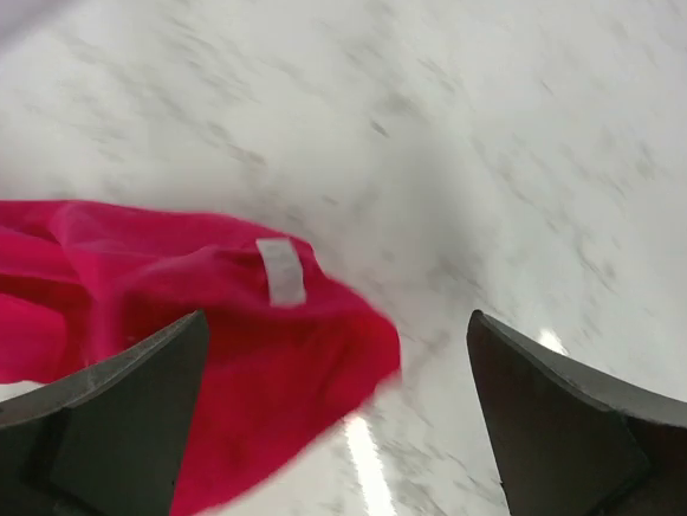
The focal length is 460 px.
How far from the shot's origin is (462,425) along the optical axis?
14.58 inches

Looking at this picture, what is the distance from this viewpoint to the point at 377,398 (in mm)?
396

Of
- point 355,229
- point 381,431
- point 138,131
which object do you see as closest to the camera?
point 381,431

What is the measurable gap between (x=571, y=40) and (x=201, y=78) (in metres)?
0.37

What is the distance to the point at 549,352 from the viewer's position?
10.6 centimetres

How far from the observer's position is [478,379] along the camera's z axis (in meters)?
0.14

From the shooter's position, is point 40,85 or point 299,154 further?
point 40,85

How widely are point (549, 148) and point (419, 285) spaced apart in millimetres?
155

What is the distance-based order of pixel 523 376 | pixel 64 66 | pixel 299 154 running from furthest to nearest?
pixel 64 66, pixel 299 154, pixel 523 376

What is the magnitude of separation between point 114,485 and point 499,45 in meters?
0.43

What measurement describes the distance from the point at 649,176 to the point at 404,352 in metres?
0.23

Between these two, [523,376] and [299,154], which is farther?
[299,154]

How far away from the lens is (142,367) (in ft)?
0.33

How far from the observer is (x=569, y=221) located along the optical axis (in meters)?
0.36

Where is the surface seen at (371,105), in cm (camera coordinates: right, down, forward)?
(2.7, -14.3, 43.6)

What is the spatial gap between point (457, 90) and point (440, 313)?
197 millimetres

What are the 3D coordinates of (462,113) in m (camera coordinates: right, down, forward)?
(0.105, -0.127, 0.406)

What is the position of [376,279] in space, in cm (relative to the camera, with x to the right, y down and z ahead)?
(2.9, 1.9, 41.1)

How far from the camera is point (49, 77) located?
0.59m

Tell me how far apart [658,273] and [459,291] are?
0.475 ft

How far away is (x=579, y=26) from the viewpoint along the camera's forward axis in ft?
1.25

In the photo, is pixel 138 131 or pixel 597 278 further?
pixel 138 131

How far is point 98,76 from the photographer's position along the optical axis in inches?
22.20
